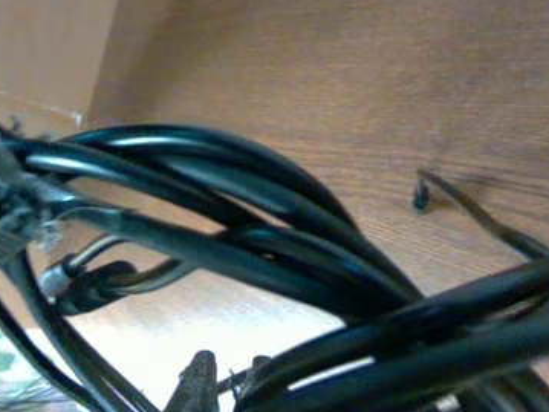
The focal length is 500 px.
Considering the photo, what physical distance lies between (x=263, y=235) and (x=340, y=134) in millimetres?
299

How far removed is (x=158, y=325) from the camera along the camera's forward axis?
1.758 ft

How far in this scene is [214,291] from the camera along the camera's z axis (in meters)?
0.465

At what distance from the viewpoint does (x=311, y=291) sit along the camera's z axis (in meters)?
0.089

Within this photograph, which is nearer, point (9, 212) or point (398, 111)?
point (9, 212)

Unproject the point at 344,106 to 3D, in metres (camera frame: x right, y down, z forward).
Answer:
(0.053, -0.075, 0.379)

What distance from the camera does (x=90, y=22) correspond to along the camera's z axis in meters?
0.821

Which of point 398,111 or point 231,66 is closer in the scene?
point 398,111

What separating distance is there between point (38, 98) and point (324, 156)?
0.615 metres

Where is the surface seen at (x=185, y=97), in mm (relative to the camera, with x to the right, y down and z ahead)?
(-106, -130, 585)

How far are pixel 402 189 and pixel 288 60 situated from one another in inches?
7.15

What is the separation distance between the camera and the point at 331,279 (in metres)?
0.090

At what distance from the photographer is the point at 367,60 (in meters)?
0.369

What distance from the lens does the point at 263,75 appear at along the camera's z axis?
468mm

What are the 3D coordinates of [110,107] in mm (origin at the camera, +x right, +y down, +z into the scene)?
(-261, -156, 773)

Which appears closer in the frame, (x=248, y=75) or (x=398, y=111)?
(x=398, y=111)

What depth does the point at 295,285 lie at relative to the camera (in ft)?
0.291

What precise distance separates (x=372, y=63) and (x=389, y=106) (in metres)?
0.041

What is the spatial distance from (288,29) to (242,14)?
0.093m

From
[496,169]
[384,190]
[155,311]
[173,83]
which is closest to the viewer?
[496,169]

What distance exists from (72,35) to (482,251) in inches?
30.12

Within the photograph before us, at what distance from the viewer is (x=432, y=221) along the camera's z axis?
304 mm

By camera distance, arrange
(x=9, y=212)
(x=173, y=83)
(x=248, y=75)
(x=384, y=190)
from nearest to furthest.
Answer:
(x=9, y=212), (x=384, y=190), (x=248, y=75), (x=173, y=83)
